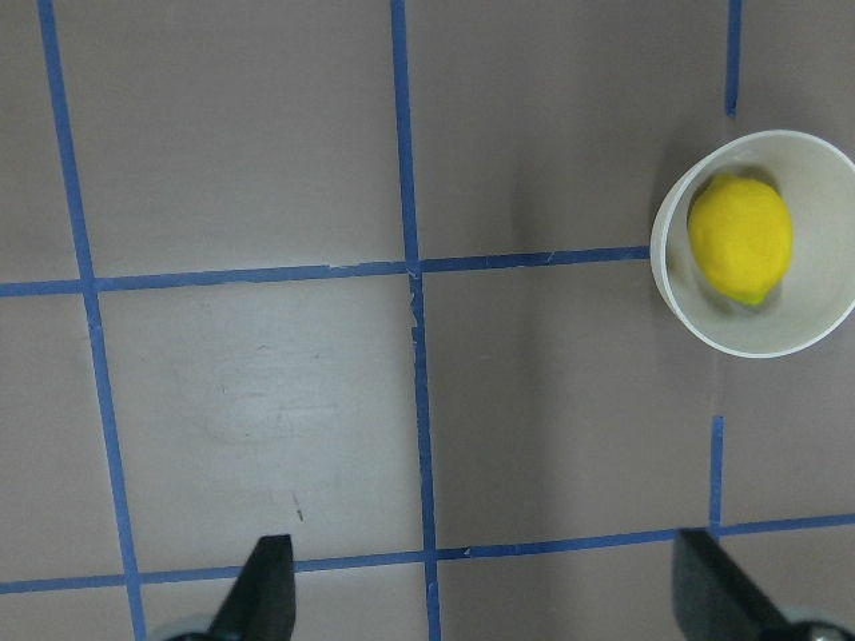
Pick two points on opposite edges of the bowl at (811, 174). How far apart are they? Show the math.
Actual size ~ 14.7 cm
Edges: (752, 134), (752, 357)
Apparent size = 357 - 134 = 223 px
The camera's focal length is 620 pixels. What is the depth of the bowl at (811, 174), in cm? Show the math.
Distance = focal length * actual size / apparent size = 620 * 14.7 / 223 = 40.9 cm
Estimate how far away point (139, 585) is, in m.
0.497
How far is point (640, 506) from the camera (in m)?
0.512
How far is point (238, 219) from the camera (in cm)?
45.1
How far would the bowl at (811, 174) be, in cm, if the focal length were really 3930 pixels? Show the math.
Distance = focal length * actual size / apparent size = 3930 * 14.7 / 223 = 259.1 cm
